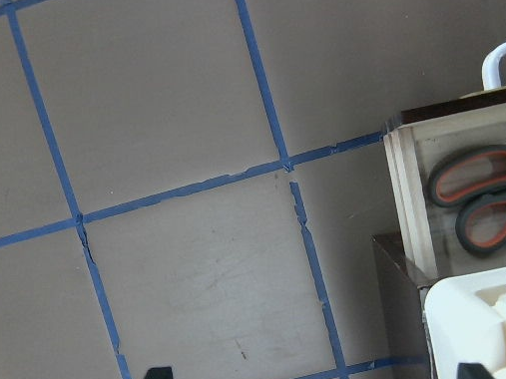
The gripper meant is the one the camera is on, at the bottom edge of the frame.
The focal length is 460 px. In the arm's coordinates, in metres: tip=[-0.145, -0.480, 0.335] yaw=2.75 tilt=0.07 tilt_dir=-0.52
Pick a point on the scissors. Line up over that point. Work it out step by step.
Scissors: pixel (496, 183)
Where the gripper would land: (310, 234)
Gap right in the image ≈ 0.141 m
Gap up in the image ≈ 0.059 m
Image right, in the arm's axes = (cos(yaw), sin(yaw)) = (cos(2.75), sin(2.75)) = (-0.924, 0.382)
Image up, in the arm's axes = (-sin(yaw), cos(yaw)) = (-0.382, -0.924)
Move = gap right · image right + gap up · image up = 0.141 · (-0.924, 0.382) + 0.059 · (-0.382, -0.924) = (-0.153, -0.001) m
Goal = tip + move = (-0.145, -0.480) + (-0.153, -0.001) = (-0.298, -0.481) m
Distance to move = √((-0.153)² + (-0.001)²) = 0.153 m
Already lined up (within 0.02 m)? 0.153 ≥ 0.02, so no
